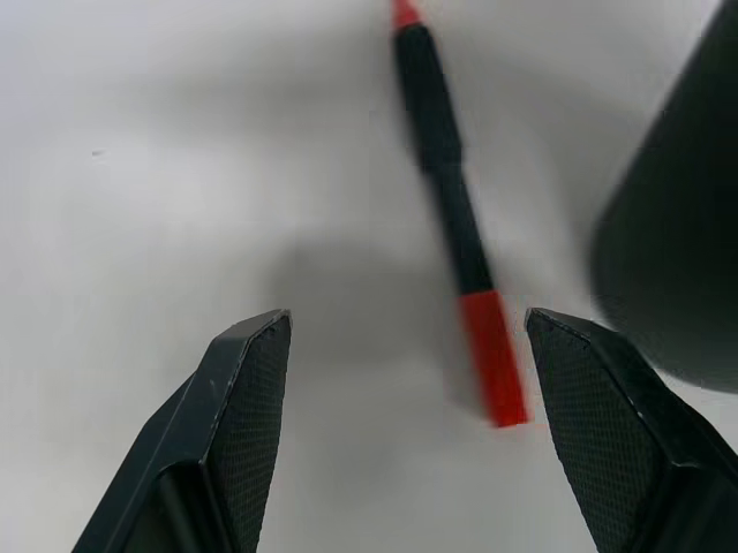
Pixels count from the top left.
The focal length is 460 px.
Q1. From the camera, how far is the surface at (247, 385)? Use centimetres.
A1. 7.2

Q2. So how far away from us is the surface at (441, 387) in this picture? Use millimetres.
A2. 113

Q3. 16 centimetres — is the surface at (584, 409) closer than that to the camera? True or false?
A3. true

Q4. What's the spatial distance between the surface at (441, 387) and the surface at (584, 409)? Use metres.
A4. 0.041

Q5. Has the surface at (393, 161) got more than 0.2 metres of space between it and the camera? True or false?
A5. false

